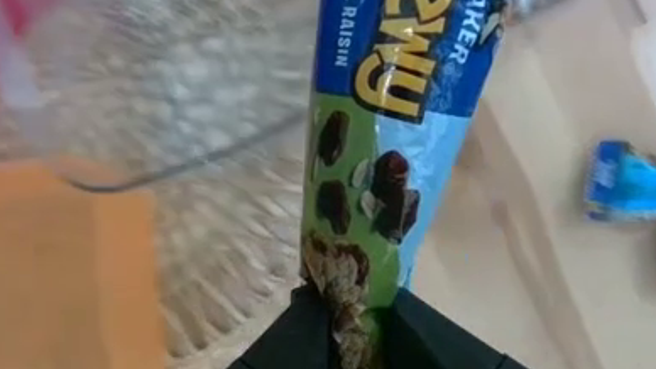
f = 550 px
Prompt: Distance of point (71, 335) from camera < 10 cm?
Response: no

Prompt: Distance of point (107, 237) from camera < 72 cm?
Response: yes

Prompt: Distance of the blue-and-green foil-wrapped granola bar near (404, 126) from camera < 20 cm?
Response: yes

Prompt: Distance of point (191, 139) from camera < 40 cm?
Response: yes

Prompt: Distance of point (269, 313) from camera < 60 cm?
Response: yes

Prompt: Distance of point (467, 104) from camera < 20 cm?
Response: yes

